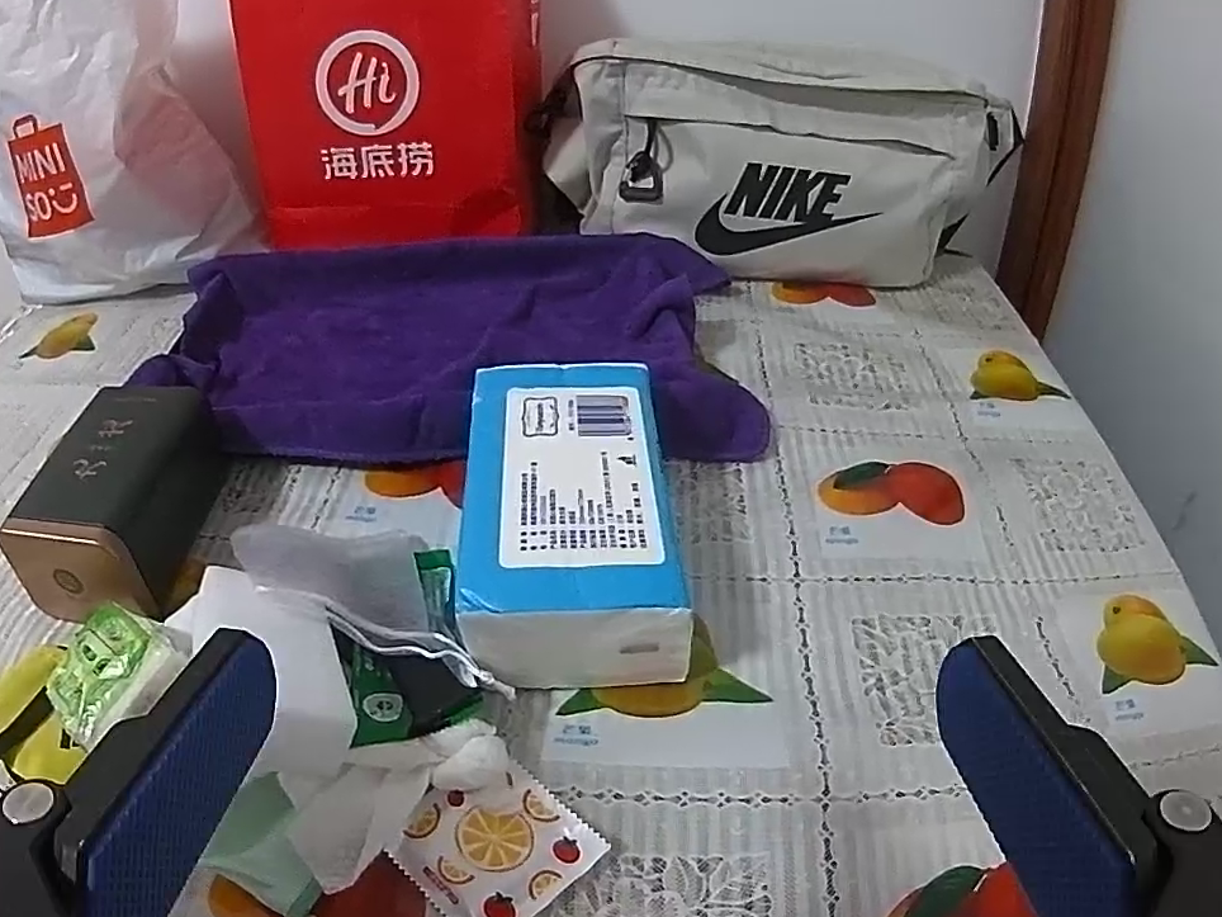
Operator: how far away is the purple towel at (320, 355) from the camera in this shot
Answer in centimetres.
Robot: Roughly 50.7cm
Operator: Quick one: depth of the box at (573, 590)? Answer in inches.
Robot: Roughly 11.3in
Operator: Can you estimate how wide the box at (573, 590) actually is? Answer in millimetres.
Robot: Roughly 85mm
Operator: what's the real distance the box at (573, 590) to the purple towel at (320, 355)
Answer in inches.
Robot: Roughly 12.0in
